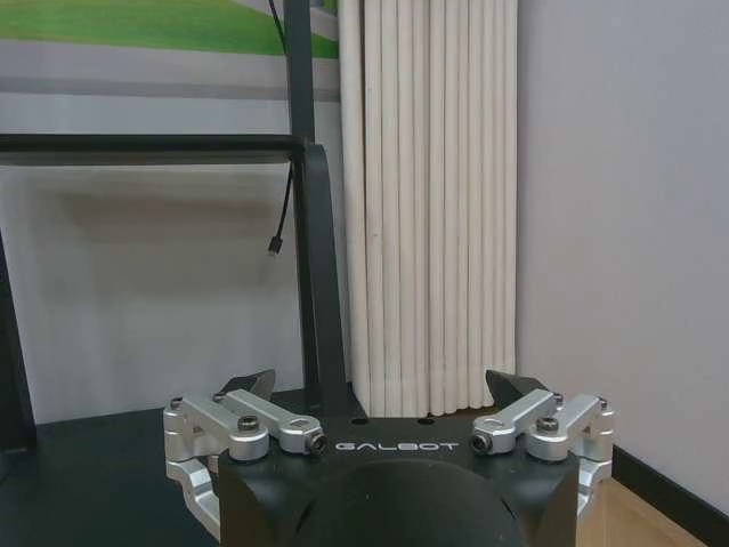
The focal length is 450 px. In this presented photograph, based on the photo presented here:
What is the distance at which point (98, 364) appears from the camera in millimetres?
873

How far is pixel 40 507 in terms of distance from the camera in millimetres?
614

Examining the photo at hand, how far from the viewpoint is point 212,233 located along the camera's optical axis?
2.961ft

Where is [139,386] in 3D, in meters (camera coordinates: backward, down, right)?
(-0.904, 0.232, -0.461)

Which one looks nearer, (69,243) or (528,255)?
(69,243)

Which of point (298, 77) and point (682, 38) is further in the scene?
point (298, 77)

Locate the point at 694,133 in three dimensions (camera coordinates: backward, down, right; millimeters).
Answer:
(-620, -195, 457)

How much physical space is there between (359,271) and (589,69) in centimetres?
53.7

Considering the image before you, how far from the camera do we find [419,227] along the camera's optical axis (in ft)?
2.897

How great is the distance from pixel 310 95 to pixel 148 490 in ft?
2.235

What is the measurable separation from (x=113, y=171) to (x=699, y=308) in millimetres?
997

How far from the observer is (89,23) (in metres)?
0.776

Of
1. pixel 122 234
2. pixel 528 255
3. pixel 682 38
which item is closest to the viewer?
pixel 682 38

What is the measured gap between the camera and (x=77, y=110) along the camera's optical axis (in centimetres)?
79.1

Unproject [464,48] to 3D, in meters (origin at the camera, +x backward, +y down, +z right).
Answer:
(-0.856, -0.431, 0.193)

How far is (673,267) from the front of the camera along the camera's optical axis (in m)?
0.663

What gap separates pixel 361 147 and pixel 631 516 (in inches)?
30.14

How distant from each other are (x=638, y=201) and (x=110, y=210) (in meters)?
0.925

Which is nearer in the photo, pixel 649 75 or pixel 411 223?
pixel 649 75

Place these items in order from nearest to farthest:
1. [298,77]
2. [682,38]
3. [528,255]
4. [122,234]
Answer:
[682,38] → [298,77] → [122,234] → [528,255]

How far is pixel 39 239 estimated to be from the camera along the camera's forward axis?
808 mm

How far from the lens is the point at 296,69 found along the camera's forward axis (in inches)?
30.21

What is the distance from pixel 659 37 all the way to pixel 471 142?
33.0 centimetres
